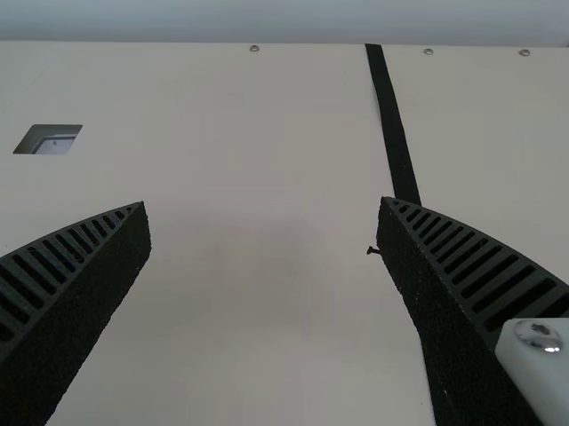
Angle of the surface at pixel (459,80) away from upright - 90°
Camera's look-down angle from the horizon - 53°
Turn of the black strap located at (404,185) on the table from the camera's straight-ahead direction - 3°
